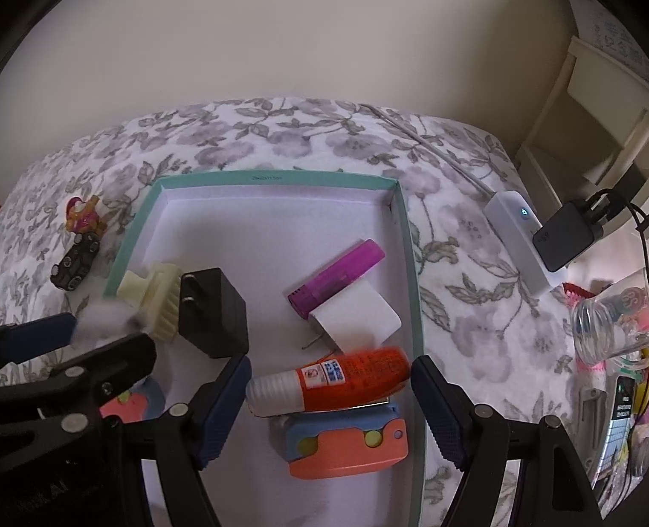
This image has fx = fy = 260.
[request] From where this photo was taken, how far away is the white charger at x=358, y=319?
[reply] 15.3 cm.
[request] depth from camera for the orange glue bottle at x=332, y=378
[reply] 10.6 cm.
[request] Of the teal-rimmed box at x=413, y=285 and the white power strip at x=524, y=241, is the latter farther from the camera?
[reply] Yes.
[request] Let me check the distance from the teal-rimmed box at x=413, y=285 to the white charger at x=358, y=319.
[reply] 4.8 cm.
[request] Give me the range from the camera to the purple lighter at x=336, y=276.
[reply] 18.6 cm.
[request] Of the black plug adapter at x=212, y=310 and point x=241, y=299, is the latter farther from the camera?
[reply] Yes.
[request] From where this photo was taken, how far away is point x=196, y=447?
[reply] 5.7 cm.
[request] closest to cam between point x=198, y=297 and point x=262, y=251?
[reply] Point x=198, y=297.
